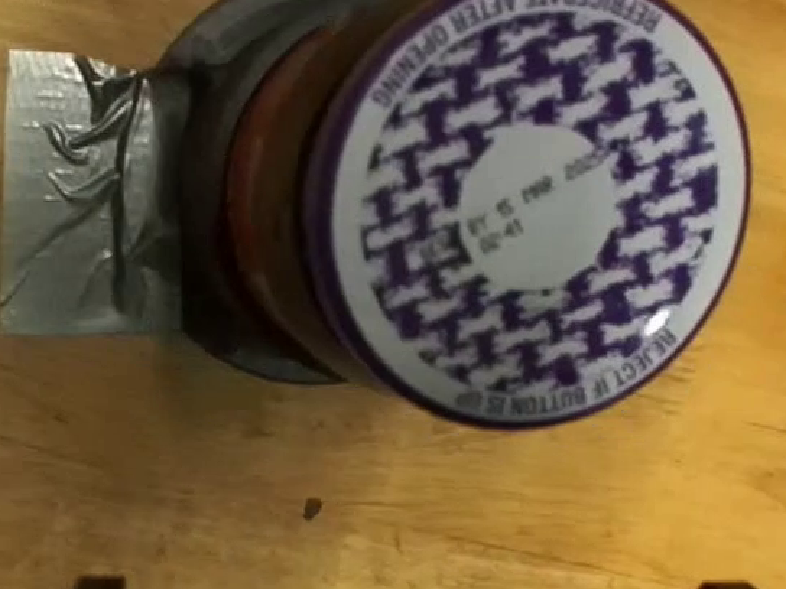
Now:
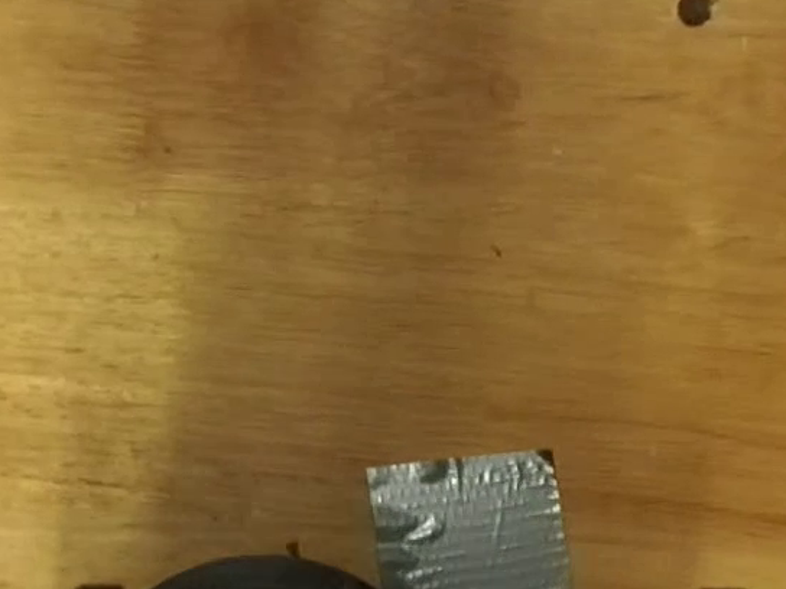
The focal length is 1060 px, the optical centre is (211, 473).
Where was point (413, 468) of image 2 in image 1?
out of view
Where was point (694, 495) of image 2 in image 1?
out of view
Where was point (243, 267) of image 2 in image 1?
out of view
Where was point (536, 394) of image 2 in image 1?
out of view
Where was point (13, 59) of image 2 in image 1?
out of view
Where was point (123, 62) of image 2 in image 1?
out of view
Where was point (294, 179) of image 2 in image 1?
out of view
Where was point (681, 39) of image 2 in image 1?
out of view
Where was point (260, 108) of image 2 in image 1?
out of view
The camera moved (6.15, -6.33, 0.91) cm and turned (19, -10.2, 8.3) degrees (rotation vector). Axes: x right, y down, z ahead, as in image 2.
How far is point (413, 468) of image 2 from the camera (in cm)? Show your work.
Match in image 1: out of view, so can't triangulate
Depth by eye ≈ 27.7 cm
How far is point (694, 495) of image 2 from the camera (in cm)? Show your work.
Match in image 1: out of view, so can't triangulate
Depth by eye ≈ 27.5 cm
